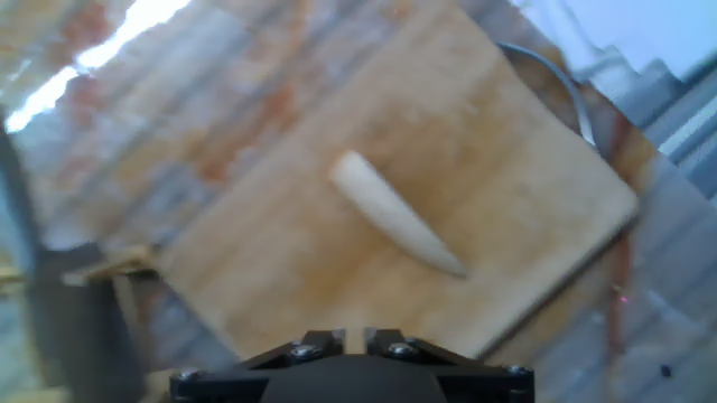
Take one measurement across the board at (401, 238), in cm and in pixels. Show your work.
True size ≈ 24.9 cm
Endpoints: (296, 126), (494, 338)
Apparent size = √((494 - 296)² + (338 - 126)²) = 290 px
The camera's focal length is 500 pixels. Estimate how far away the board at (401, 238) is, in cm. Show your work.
Depth = focal length × true size / apparent size = 500 × 24.9 / 290 = 42.9 cm
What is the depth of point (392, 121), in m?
0.428
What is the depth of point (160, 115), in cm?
45.5
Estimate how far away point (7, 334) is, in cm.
46.5
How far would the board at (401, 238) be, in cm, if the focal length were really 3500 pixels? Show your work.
Depth = focal length × true size / apparent size = 3500 × 24.9 / 290 = 300.5 cm
